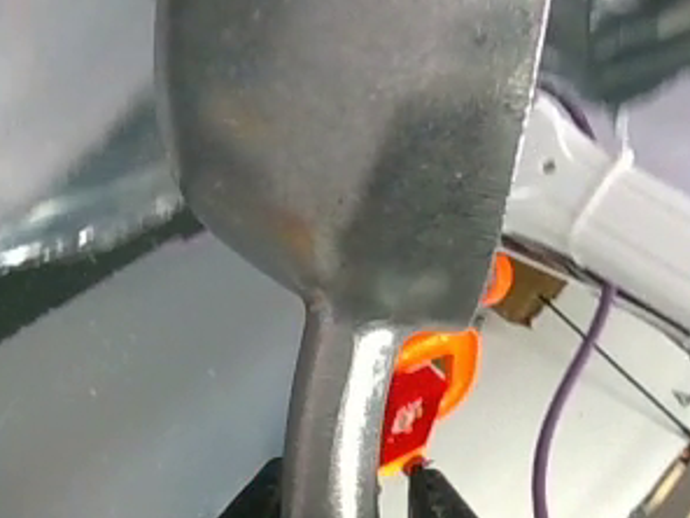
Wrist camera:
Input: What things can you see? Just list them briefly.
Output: Metal scoop-like tool, red and orange object, purple cable, white tube-like part, dark gripper tips
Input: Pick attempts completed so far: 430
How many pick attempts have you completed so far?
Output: 430 pick attempts
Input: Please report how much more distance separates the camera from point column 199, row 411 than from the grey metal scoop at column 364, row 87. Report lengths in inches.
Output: 23.7
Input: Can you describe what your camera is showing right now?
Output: A grey metal tool with a wide, flat head fills much of the view, with a red and orange object, a purple cable and a white tube-like part behind it.
